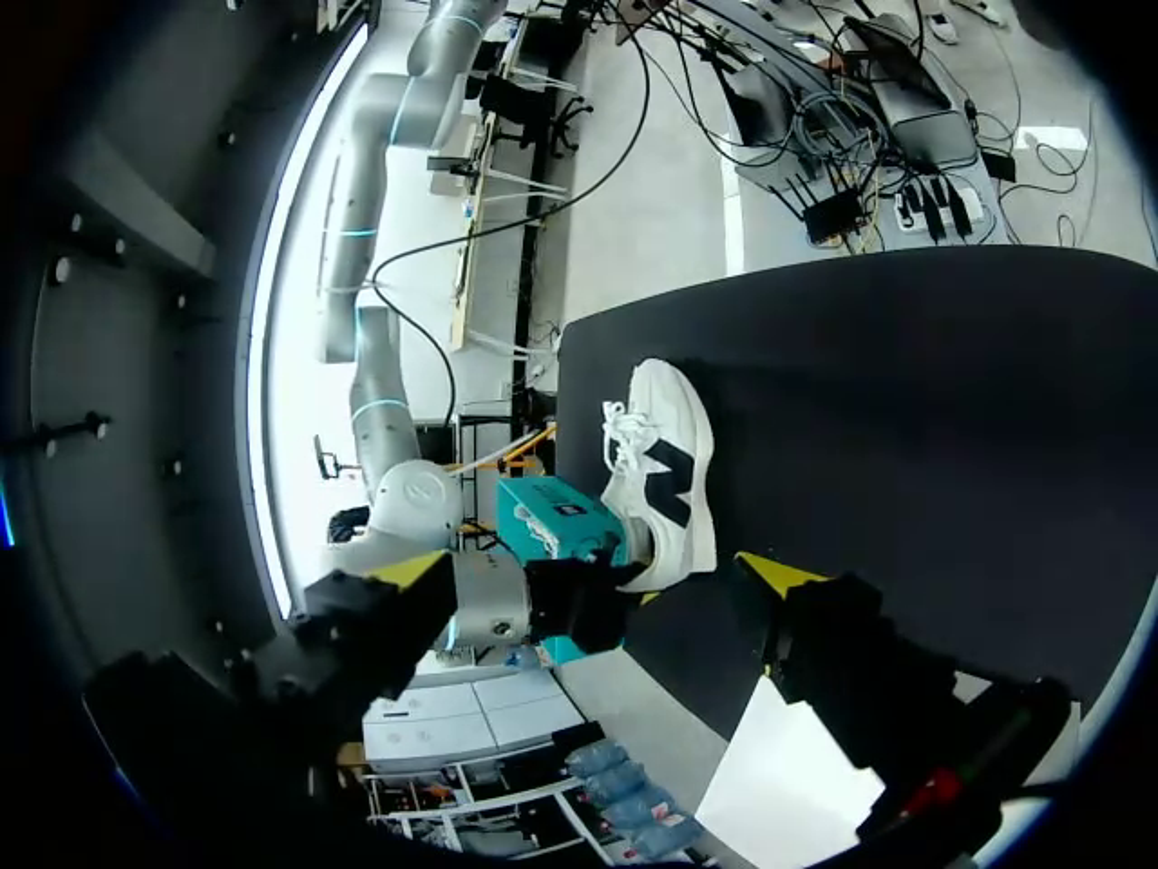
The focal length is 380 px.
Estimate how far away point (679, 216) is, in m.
1.655
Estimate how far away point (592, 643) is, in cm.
33.9
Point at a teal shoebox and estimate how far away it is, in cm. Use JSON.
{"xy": [549, 520], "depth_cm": 68.7}
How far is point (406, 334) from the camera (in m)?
2.964
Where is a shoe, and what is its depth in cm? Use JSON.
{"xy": [661, 435], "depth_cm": 45.5}
